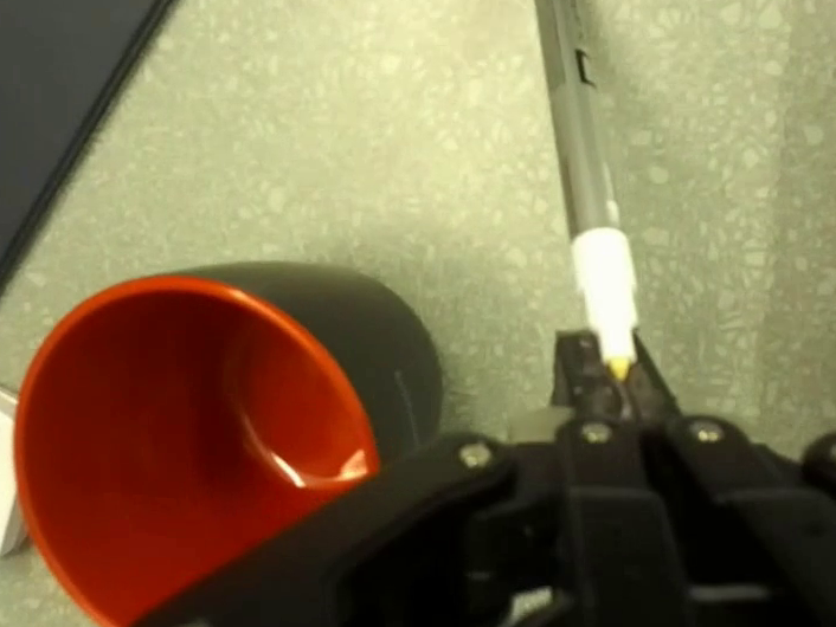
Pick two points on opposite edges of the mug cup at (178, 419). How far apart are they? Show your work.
Actual size: about 10.5 cm
Edge pixels: (25, 517), (385, 288)
Size in pixels = sqrt((385 - 25)^2 + (517 - 288)^2) = 427 px
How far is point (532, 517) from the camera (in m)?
0.122
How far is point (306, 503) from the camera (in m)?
0.264
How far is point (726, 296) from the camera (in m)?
0.234
